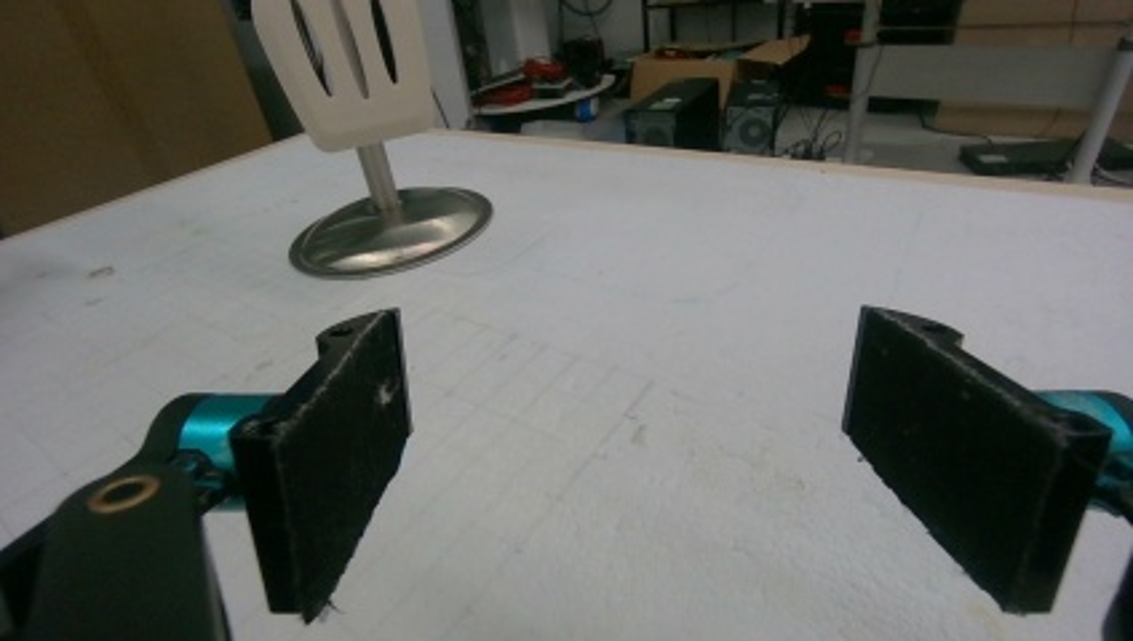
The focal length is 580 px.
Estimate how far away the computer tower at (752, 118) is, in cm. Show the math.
True span ≈ 15.1 cm
Endpoints: (722, 118), (776, 118)
Apparent span = 776 − 722 = 54 px
Distance = focal length × true span ÷ apparent span = 580 × 15.1 ÷ 54 = 162.2 cm
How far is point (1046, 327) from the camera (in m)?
0.248
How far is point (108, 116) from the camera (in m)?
1.592
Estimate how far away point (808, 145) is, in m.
2.198
